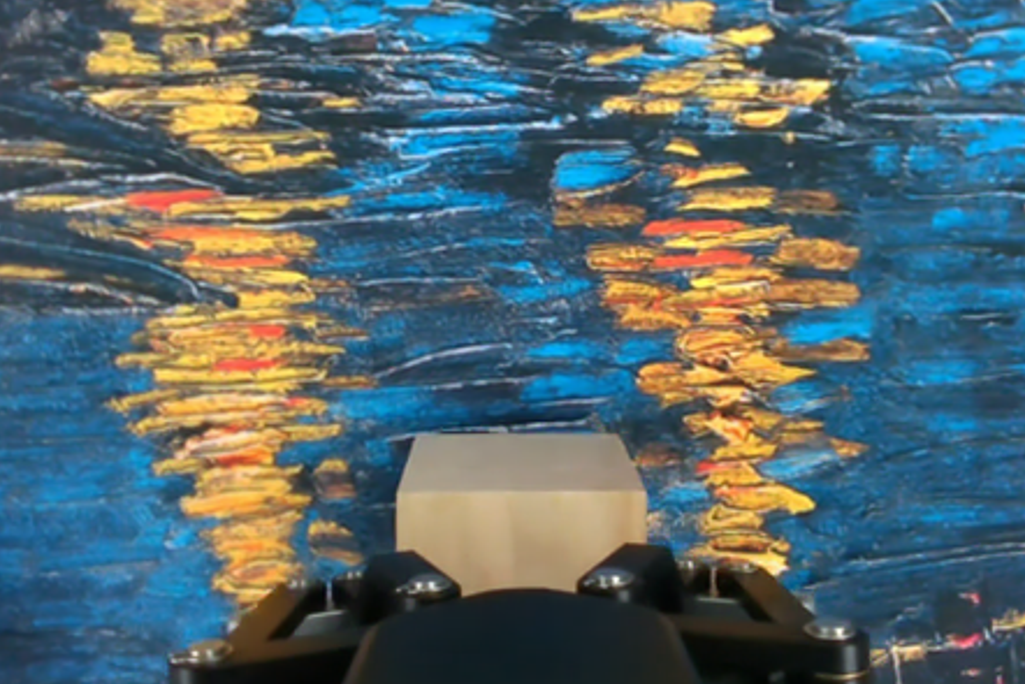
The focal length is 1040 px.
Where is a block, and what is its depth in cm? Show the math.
Pixel: (520, 501)
Opposite edges: (397, 513), (645, 513)
Apparent size = 645 - 397 = 248 px
Real size ~ 5.0 cm
Depth = focal length * real size / apparent size = 1040 * 5.0 / 248 = 21.0 cm
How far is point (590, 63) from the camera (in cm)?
28.9
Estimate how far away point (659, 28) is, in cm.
28.7
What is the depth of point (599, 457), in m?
0.230
